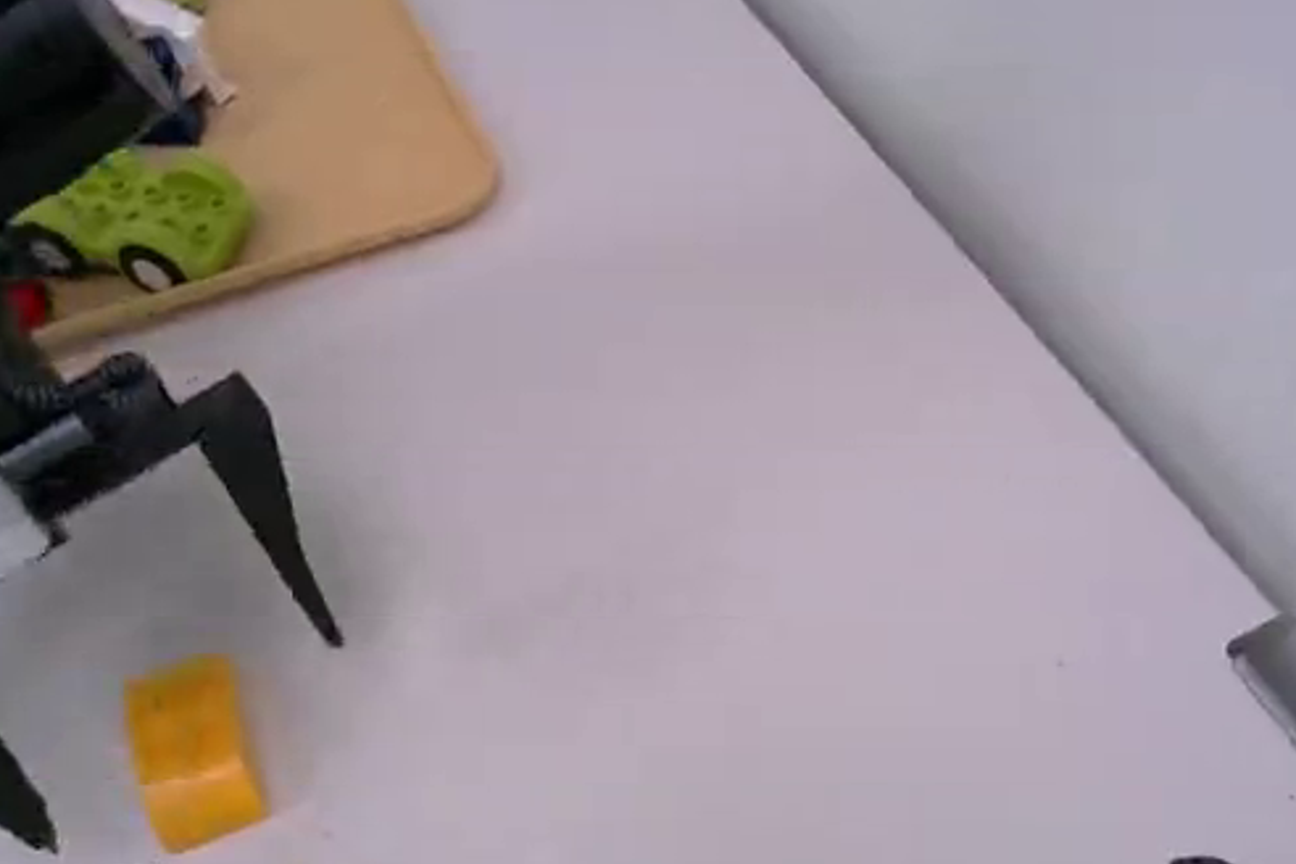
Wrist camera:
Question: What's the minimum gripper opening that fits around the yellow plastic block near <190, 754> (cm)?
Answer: Just about 3.4 centimetres.

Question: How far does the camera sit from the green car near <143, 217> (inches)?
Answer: I'd estimate 17.3 inches.

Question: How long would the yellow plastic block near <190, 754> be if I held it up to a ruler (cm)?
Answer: I'd put the yellow plastic block near <190, 754> at 5.7 centimetres.

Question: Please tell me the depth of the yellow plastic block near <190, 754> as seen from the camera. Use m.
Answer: That's 0.324 metres.

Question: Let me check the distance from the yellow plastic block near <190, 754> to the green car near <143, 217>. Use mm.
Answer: Around 248 millimetres.

